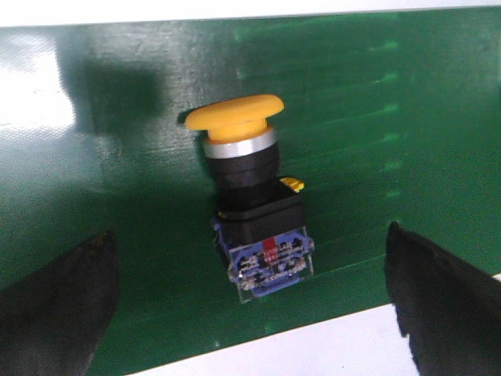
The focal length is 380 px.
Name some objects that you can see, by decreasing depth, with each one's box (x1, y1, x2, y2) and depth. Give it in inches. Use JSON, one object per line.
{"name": "green mat", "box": [0, 8, 501, 375], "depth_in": 8.4}
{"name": "yellow push button switch", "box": [186, 94, 284, 143], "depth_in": 6.5}

